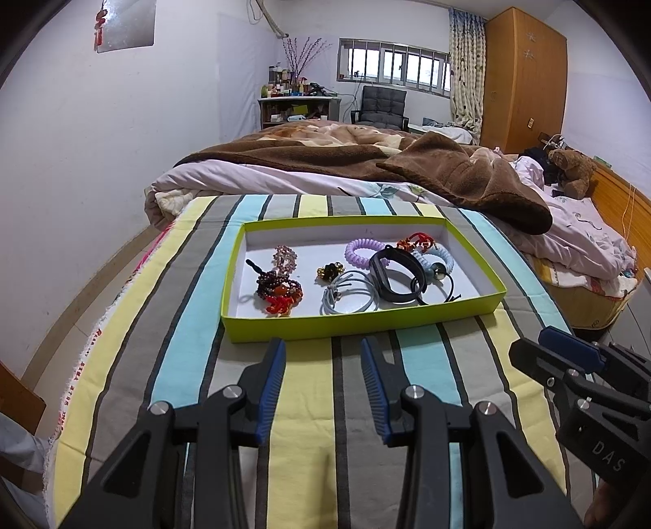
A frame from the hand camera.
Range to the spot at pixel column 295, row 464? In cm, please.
13.1 cm from the camera.
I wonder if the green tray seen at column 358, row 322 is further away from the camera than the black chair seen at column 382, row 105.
nope
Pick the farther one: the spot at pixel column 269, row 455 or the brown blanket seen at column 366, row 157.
The brown blanket seen at column 366, row 157 is the farther one.
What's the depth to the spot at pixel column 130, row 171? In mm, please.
Somewhere near 932 mm.
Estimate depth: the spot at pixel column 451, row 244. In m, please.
Estimated at 0.310 m.
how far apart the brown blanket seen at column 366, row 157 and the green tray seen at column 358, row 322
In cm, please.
Around 70.5 cm, point to point.
